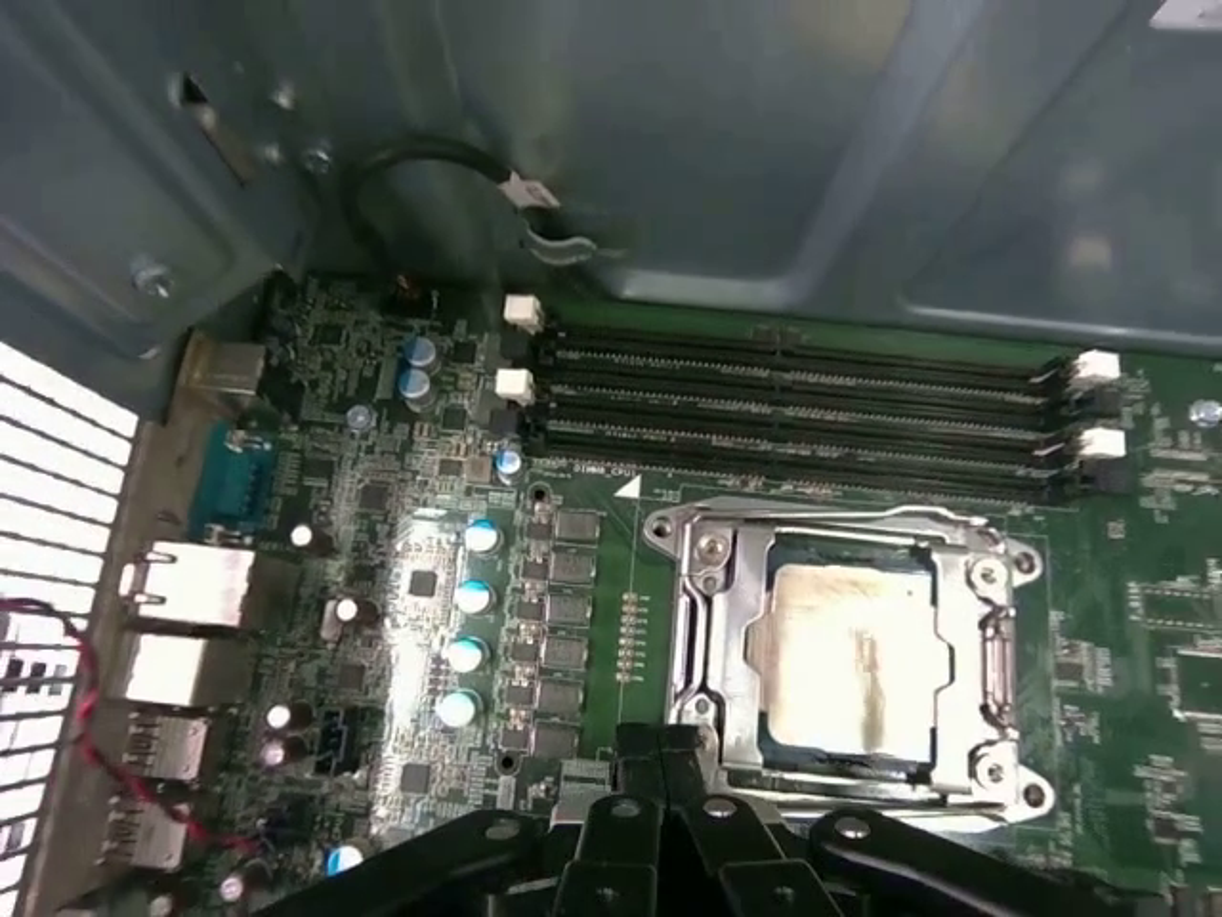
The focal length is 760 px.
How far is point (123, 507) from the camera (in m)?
0.16
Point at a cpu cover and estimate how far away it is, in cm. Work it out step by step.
Location: (711, 633)
Opposite edges: (675, 657), (1012, 671)
Apparent size = √((1012 - 675)² + (671 - 657)²) = 337 px
Actual size ≈ 8.2 cm
Distance from the camera = focal length × actual size / apparent size = 760 × 8.2 / 337 = 18.5 cm
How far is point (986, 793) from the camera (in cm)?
17.6
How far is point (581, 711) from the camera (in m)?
0.18
